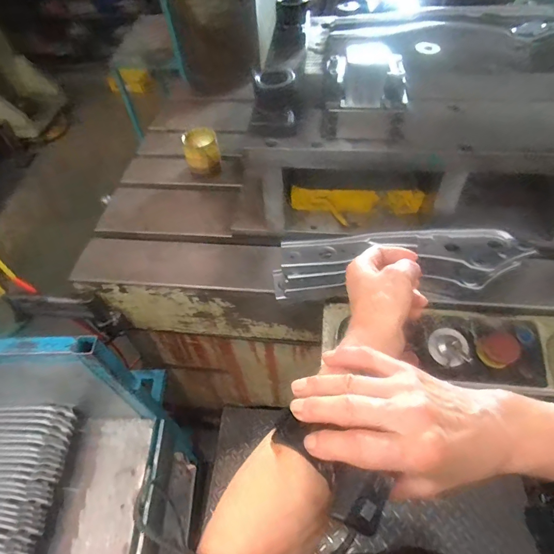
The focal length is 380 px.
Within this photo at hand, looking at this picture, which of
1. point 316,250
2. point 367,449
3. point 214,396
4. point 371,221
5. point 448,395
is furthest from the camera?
point 214,396

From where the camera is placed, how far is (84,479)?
96.1cm

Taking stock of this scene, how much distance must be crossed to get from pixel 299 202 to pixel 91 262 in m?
0.445

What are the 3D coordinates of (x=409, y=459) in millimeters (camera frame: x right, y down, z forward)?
(80, 111, 232)

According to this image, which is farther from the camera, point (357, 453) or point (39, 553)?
point (39, 553)

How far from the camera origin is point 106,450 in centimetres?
97.9

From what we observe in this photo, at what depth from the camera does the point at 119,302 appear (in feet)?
2.742

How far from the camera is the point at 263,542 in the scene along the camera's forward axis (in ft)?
0.793

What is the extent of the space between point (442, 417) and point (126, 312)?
76.4 cm

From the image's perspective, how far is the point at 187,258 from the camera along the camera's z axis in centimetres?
76.8

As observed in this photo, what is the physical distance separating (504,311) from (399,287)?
49.2 cm

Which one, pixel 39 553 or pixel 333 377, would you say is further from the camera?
pixel 39 553

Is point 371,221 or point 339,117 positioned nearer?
point 339,117

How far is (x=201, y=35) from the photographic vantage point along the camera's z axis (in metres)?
1.152

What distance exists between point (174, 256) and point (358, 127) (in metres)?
0.419

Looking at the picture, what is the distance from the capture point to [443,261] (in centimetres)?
65.1

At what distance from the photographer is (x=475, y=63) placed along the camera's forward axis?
2.343 ft

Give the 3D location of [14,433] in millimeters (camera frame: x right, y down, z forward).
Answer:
(-635, 378, 922)

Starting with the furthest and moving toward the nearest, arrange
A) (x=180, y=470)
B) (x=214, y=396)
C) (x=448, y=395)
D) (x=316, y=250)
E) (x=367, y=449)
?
1. (x=180, y=470)
2. (x=214, y=396)
3. (x=316, y=250)
4. (x=448, y=395)
5. (x=367, y=449)

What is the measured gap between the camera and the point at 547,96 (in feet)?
2.142

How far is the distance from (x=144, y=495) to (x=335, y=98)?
980 mm

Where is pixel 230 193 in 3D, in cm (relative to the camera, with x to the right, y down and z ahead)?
(-11.1, -20.1, 91.8)

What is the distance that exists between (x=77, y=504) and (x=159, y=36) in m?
1.889
